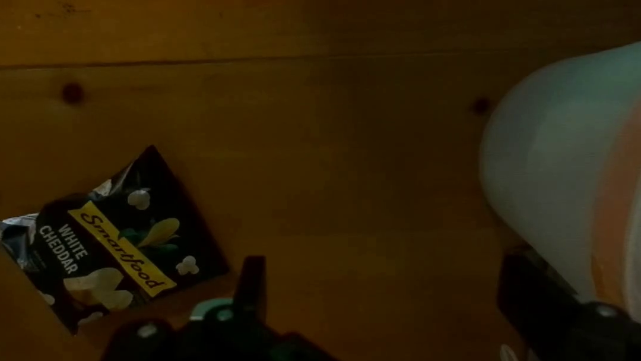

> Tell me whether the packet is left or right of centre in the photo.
Left.
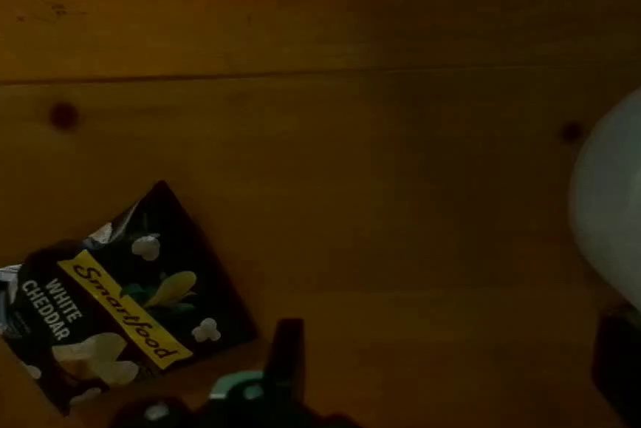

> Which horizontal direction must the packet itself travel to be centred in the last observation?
Right.
